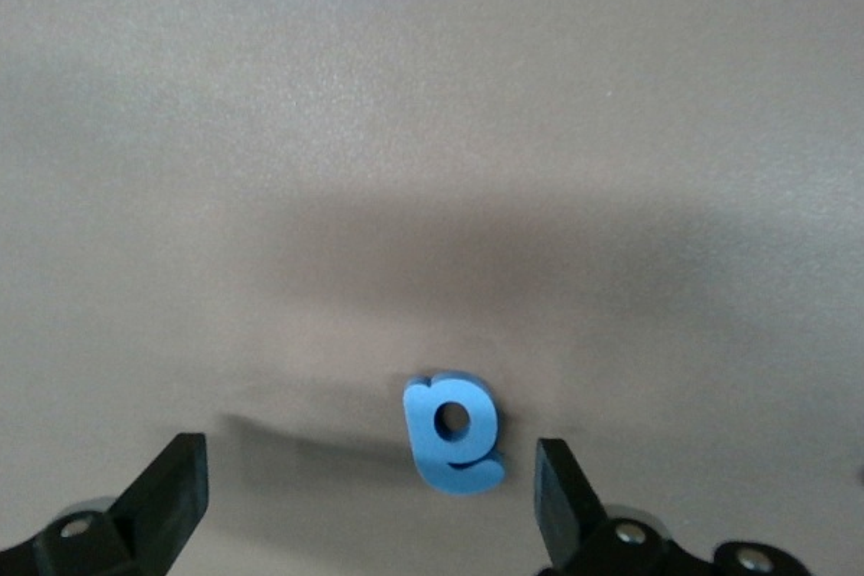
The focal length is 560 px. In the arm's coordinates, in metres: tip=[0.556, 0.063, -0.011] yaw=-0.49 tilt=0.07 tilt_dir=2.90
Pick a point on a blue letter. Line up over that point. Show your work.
Blue letter: at (457, 462)
Spot straight below the gripper: (371, 464)
Offset right in the image ~ 0.024 m
Offset up in the image ~ 0.005 m
Image right, in the arm's axes = (cos(yaw), sin(yaw)) = (cos(-0.49), sin(-0.49)) = (0.882, -0.471)
Image up, in the arm's axes = (-sin(yaw), cos(yaw)) = (0.471, 0.882)
Move = offset right * image right + offset up * image up = 0.024 * (0.882, -0.471) + 0.005 * (0.471, 0.882) = (0.024, -0.007) m
Goal = tip + move = (0.556, 0.063) + (0.024, -0.007) = (0.580, 0.056) m
Length of the move = sqrt(0.024**2 + (-0.007)**2) = 0.025 m
Lined up to begin with (within 0.02 m)? 0.025 >= 0.02, so no
